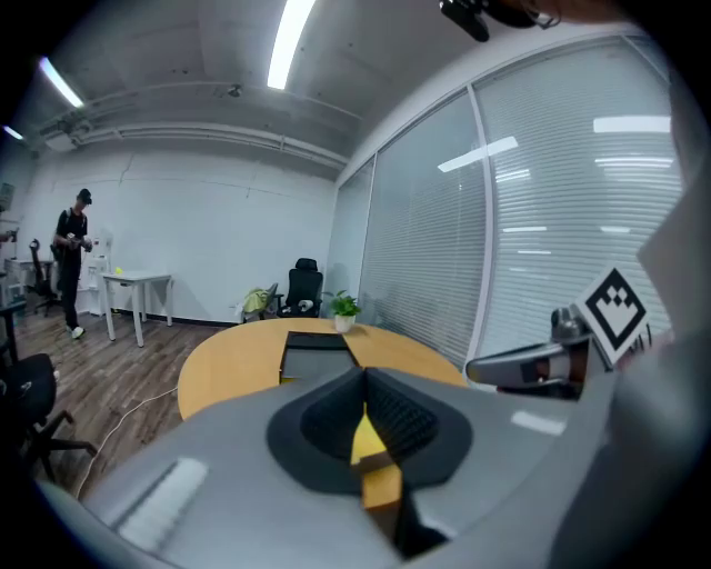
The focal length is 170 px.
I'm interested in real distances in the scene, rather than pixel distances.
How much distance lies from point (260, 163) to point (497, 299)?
10.835 feet

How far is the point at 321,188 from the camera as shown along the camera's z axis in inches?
104.29

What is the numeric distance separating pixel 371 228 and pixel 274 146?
77.22 inches

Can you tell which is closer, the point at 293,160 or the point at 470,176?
the point at 470,176

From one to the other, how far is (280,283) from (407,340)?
2.25m

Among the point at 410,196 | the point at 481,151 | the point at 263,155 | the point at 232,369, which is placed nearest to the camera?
the point at 232,369

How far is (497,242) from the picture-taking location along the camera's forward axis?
0.59 metres

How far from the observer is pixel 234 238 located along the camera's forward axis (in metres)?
2.13

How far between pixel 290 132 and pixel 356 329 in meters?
3.13

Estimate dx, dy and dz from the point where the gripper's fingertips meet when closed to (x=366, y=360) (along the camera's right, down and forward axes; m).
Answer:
(0.023, 0.242, 0.497)

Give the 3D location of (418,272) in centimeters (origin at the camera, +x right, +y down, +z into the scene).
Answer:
(36.8, -6.5, 98.5)

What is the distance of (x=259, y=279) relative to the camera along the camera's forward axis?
2.37 meters

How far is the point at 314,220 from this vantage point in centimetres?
266.7

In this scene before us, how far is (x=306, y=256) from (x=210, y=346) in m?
2.33

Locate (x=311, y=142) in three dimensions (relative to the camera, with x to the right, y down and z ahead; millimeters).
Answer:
(-762, -2325, 2236)

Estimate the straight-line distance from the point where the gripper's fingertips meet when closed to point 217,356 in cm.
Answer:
59.1

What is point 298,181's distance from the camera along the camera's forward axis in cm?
245.6

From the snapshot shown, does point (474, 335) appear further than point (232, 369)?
Yes

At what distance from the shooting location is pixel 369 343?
30.80 inches

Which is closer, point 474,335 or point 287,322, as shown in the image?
point 474,335

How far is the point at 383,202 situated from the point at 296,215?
172.6cm

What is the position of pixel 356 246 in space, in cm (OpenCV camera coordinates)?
(-1.9, -39.6, 174.7)

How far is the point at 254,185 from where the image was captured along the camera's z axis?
215.3cm

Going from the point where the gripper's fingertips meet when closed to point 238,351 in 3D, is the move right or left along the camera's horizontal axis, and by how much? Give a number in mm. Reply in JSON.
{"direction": "left", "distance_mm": 424}

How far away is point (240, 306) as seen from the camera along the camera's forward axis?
1842mm

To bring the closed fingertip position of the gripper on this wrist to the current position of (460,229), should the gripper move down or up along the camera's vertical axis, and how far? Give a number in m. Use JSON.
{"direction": "up", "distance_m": 0.327}

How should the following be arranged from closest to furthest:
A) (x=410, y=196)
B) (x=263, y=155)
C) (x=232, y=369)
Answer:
(x=232, y=369)
(x=410, y=196)
(x=263, y=155)
